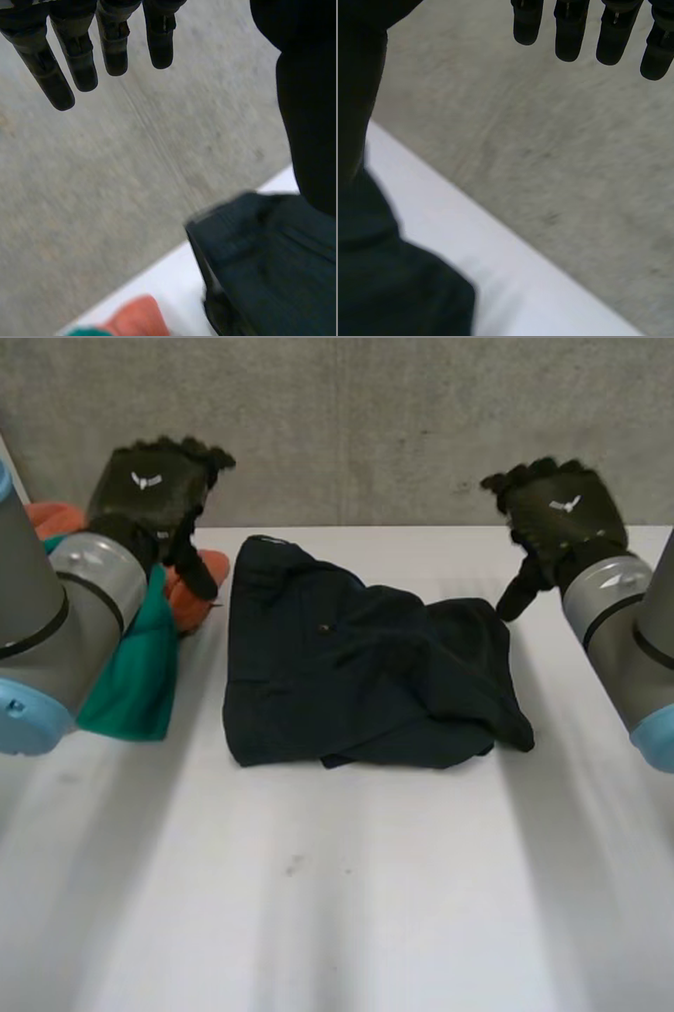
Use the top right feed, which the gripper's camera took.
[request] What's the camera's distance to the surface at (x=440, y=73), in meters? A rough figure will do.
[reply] 0.66 meters
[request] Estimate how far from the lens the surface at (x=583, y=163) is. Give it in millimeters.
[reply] 565 millimeters
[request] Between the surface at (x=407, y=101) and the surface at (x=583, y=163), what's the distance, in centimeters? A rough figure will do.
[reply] 41 centimeters
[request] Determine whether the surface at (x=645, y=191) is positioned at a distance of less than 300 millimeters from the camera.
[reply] nope
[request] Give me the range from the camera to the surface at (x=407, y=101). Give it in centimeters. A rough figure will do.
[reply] 69 centimeters
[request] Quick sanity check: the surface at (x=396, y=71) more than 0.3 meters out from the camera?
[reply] yep
